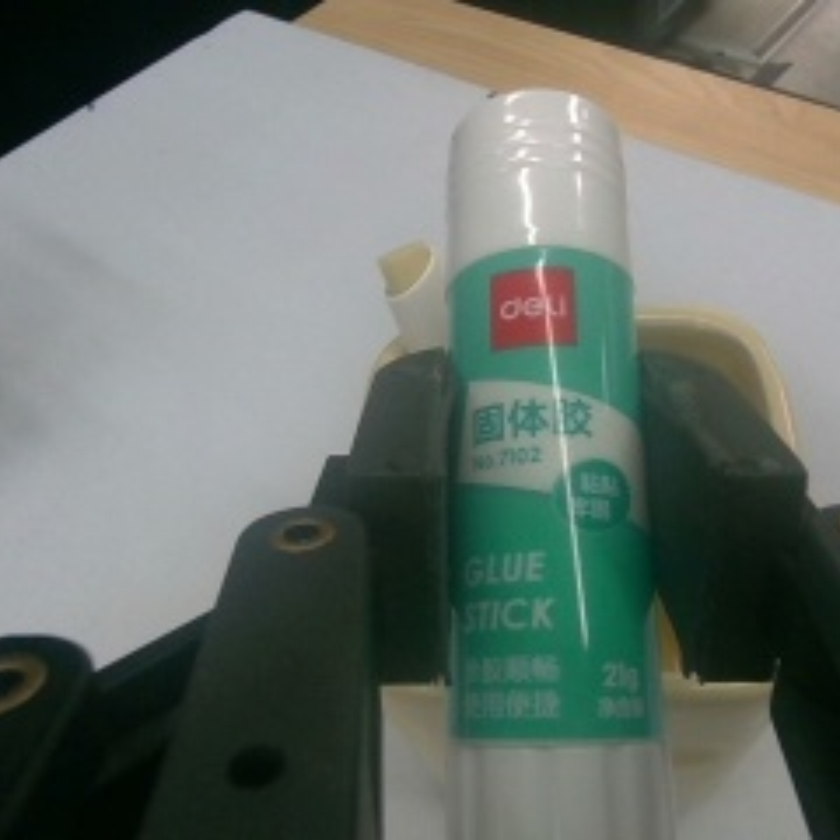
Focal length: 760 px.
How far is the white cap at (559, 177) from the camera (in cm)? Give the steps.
Physical size ≈ 2.7 cm
Opposite edges: (449, 183), (623, 175)
Size in the image = sqrt((623 - 449)^2 + (183 - 175)^2) = 174 px
Distance = focal length * physical size / size in the image = 760 * 2.7 / 174 = 11.8 cm
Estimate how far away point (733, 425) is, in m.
0.085
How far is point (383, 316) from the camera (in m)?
0.320
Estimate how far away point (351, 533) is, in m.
0.074
